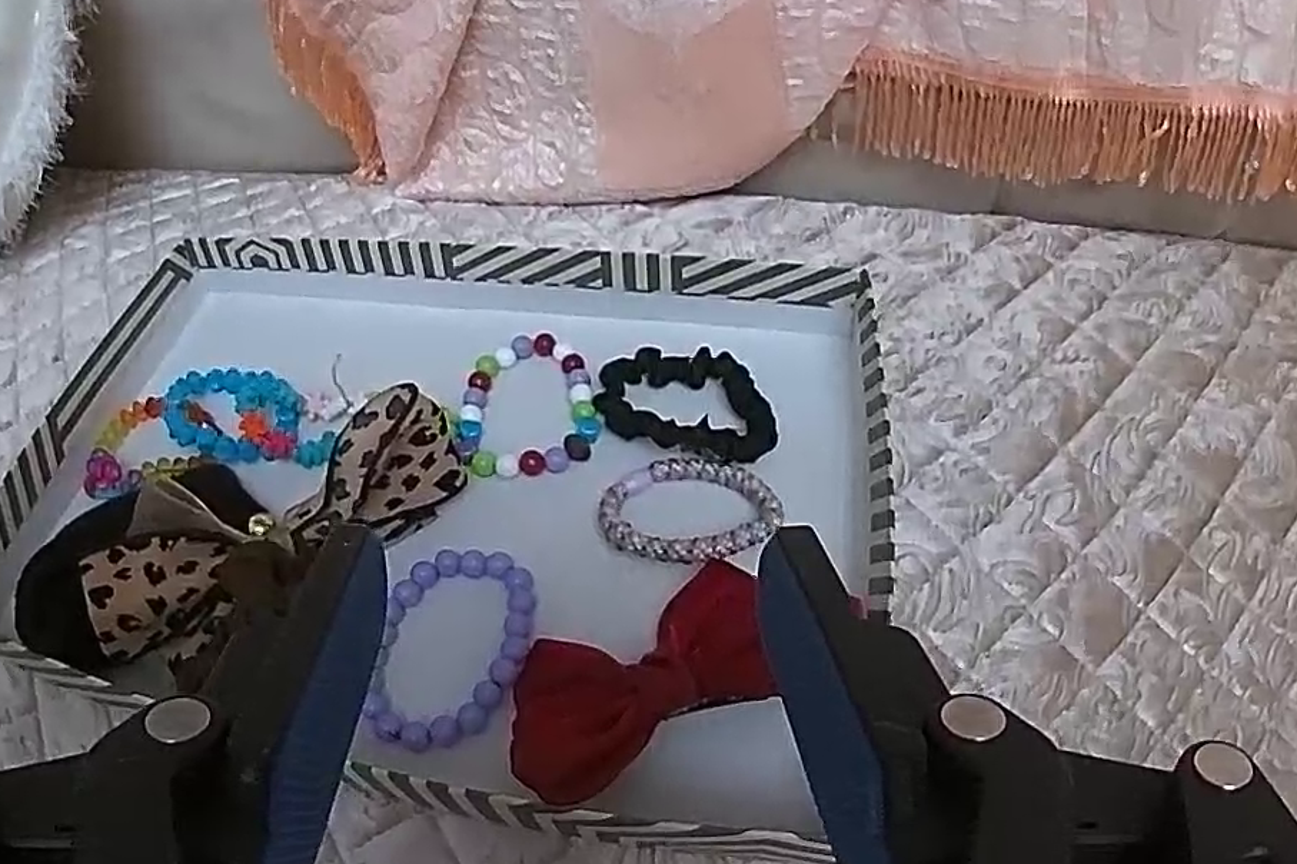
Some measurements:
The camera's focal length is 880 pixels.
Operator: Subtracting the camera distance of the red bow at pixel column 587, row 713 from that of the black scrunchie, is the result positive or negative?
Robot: positive
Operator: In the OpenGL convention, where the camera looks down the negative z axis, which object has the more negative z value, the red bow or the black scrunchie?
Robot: the black scrunchie
